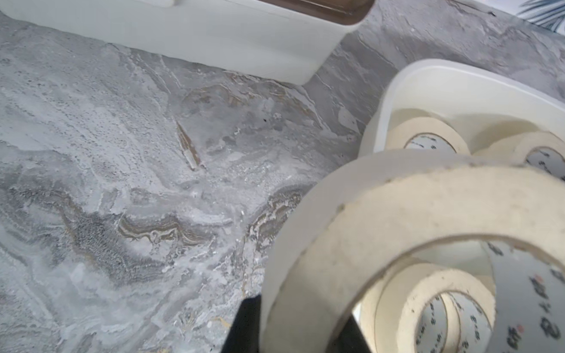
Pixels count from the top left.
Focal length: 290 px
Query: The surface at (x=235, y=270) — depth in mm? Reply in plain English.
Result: About 294 millimetres from the camera.
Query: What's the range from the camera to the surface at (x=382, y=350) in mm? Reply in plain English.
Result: The surface at (x=382, y=350) sits about 253 millimetres away.
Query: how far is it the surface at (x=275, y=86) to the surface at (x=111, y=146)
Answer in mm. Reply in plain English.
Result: Estimated: 178 millimetres.
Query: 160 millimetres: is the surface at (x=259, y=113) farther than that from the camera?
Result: Yes
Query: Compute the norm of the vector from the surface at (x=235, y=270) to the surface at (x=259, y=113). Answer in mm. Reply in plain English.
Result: Around 157 millimetres.
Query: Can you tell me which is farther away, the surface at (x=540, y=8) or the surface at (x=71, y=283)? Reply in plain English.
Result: The surface at (x=540, y=8) is deeper.
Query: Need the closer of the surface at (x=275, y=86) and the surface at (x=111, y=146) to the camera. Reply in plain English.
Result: Pretty sure it's the surface at (x=111, y=146).
